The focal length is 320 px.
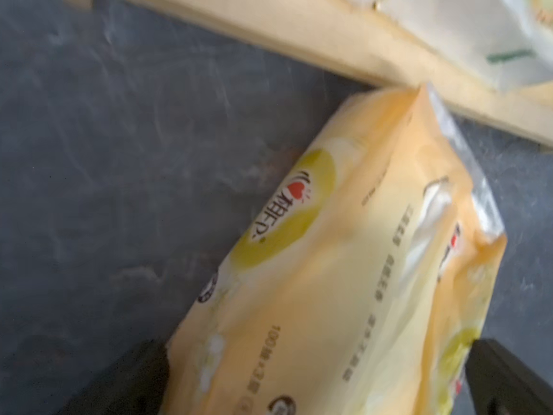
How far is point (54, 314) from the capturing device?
0.102m

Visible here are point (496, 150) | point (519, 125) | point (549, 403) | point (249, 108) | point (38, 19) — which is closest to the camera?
point (549, 403)

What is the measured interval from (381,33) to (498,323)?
0.199 m

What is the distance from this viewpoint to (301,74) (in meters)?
0.131

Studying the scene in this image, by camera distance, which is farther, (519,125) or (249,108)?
(519,125)

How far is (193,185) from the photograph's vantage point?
0.379ft

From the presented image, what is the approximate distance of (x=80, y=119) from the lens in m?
0.100

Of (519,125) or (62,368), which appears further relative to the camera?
(519,125)

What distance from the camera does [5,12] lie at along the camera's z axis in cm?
9.0

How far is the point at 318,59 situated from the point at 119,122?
69 mm

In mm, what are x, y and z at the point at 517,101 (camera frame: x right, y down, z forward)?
(141, -58, 168)

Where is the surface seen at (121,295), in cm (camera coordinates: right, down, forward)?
(-4.7, 2.5, 10.9)

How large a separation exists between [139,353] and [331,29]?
113mm

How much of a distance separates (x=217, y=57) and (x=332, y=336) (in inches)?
3.74

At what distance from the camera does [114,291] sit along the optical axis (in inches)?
4.27

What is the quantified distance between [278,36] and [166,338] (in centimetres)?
10.0

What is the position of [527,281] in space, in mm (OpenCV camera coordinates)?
(189, 52, 227)

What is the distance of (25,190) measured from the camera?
3.79 inches

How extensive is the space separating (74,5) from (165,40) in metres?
0.025

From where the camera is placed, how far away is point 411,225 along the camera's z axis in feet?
0.353

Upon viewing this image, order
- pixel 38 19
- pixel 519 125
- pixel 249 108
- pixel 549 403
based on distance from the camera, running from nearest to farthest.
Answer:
pixel 549 403 < pixel 38 19 < pixel 249 108 < pixel 519 125

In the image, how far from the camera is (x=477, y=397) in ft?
0.296

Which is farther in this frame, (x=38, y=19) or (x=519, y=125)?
(x=519, y=125)
